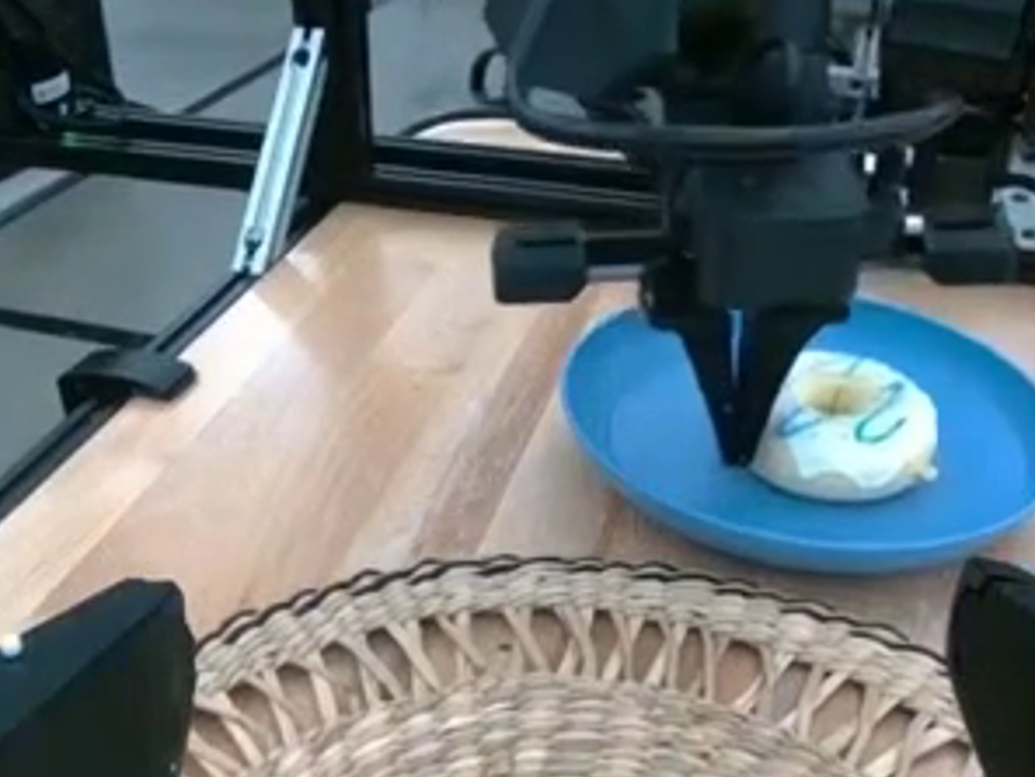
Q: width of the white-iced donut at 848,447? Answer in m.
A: The white-iced donut at 848,447: about 0.060 m.
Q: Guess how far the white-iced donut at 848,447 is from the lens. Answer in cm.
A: Roughly 41.3 cm from the viewpoint.
